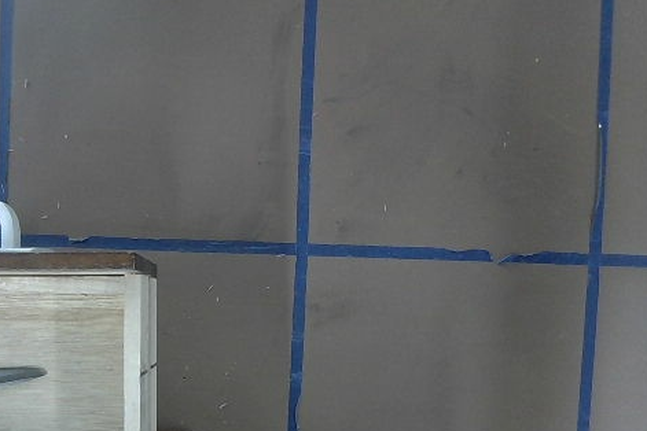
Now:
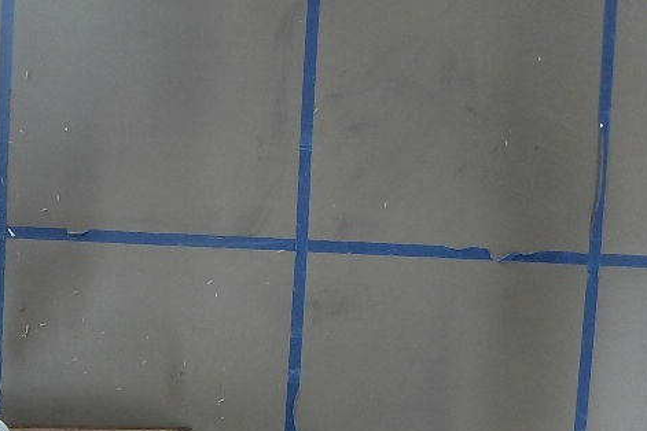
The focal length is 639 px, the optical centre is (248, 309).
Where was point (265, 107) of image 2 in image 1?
[264, 112]
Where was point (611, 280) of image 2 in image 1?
[612, 280]
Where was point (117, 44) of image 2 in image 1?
[116, 52]
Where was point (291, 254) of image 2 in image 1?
[292, 258]
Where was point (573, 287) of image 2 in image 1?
[574, 288]
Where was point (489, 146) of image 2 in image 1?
[488, 148]
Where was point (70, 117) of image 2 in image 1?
[70, 125]
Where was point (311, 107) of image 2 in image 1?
[309, 112]
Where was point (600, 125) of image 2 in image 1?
[599, 126]
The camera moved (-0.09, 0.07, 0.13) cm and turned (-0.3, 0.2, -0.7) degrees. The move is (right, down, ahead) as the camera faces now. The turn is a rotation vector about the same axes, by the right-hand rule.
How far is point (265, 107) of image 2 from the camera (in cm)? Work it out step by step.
Same point in image 1: (264, 112)
Lens distortion: small
With the camera's turn undone = (264, 112) rotated by (0.3, -0.2, 0.7) degrees = (264, 109)
Parallax in y = 109 - 107 = 2 px, too small to triangulate
Depth ≈ 51.0 cm
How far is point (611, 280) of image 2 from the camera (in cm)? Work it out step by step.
Same point in image 1: (612, 280)
Lens distortion: small
With the camera's turn undone = (612, 280) rotated by (0.3, -0.2, 0.7) degrees = (609, 281)
Parallax in x = 609 - 611 = -2 px, too small to triangulate
Depth ≈ 51.9 cm
